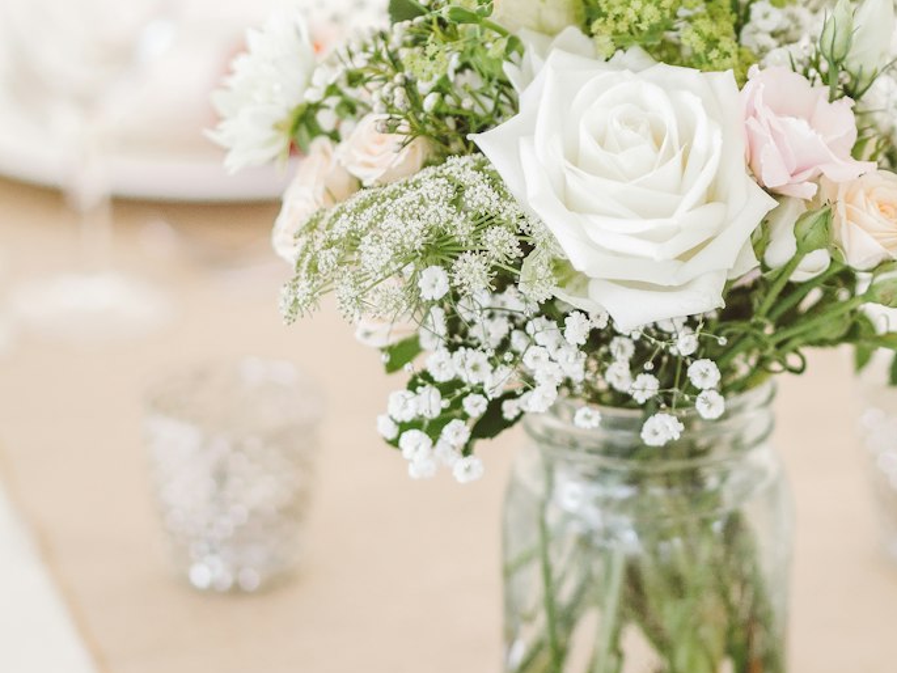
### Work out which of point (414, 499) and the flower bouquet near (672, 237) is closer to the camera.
the flower bouquet near (672, 237)

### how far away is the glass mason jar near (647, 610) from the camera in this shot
118.7 centimeters

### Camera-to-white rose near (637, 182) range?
106.5 centimeters

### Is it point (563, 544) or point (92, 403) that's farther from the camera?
point (92, 403)

